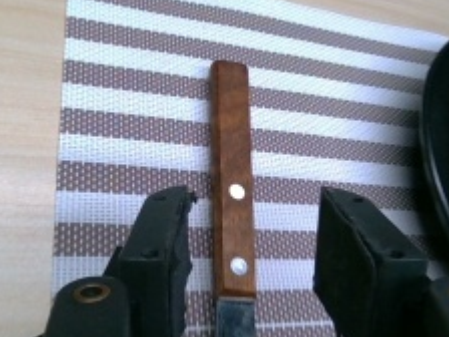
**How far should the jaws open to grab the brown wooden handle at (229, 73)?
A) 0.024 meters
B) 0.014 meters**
B)

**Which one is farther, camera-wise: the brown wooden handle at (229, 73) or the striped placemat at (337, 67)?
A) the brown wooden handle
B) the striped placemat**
B)

